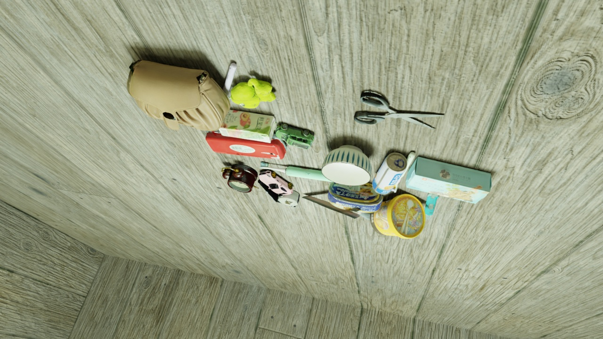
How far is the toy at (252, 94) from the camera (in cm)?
87.9
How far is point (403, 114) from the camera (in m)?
0.841
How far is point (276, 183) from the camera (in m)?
1.248
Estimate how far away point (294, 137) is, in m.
0.977
